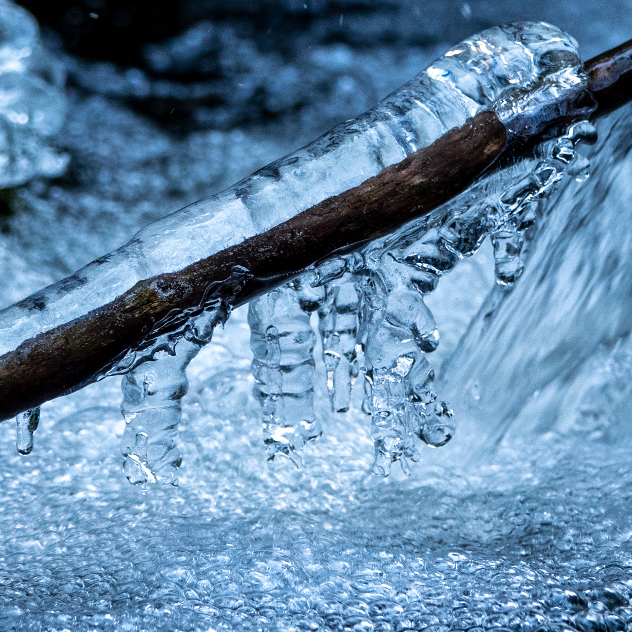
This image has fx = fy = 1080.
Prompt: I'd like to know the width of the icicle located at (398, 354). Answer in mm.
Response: About 27 mm

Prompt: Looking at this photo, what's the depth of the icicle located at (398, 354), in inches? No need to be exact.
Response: About 17 in

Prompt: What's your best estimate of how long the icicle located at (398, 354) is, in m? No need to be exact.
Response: About 0.09 m

